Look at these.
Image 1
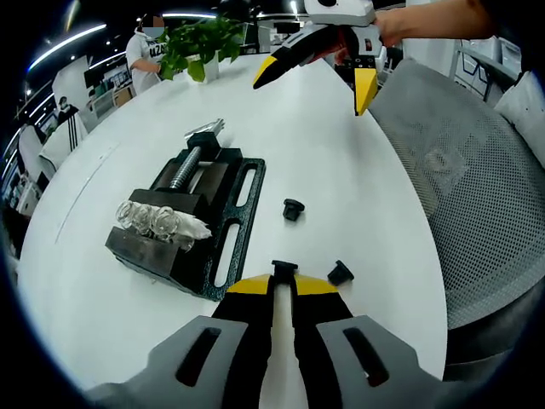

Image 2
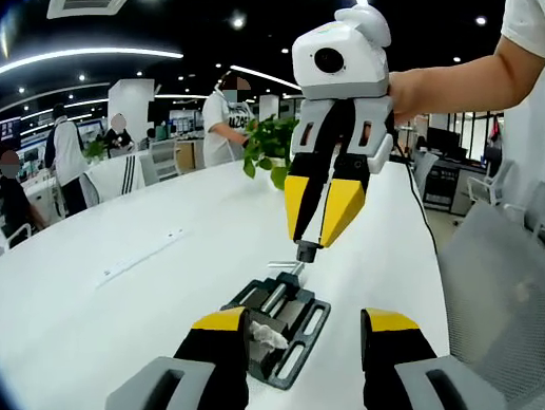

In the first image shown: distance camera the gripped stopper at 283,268 Approximately 12.3 centimeters.
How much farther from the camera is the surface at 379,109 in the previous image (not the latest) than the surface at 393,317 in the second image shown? 21.9 centimeters.
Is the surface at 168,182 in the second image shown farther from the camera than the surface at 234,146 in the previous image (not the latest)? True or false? True.
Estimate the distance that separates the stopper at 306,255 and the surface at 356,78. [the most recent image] Approximately 14.2 centimeters.
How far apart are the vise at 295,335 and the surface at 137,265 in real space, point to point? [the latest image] Approximately 35.9 centimeters.
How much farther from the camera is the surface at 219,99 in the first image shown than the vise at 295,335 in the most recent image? 14.6 centimeters.
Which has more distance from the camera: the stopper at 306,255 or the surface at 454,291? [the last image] The surface at 454,291.
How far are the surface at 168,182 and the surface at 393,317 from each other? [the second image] Approximately 117.9 centimeters.
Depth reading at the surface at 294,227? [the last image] Approximately 16.3 centimeters.
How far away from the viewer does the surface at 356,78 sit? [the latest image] Approximately 14.7 centimeters.
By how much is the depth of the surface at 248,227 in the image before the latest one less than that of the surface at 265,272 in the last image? 24.0 centimeters.
